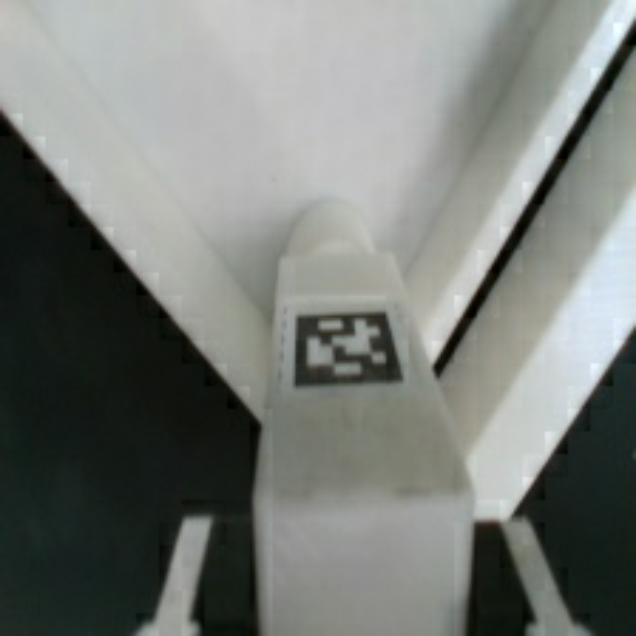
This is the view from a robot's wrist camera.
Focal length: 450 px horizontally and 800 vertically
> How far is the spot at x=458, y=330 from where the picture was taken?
160 millimeters
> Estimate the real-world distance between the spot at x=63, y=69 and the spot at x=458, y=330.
134 millimeters
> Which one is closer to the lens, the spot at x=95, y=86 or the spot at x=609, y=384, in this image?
the spot at x=95, y=86
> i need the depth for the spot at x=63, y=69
131 millimeters
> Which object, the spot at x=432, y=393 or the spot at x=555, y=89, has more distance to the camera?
the spot at x=555, y=89
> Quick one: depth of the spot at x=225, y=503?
170 millimeters
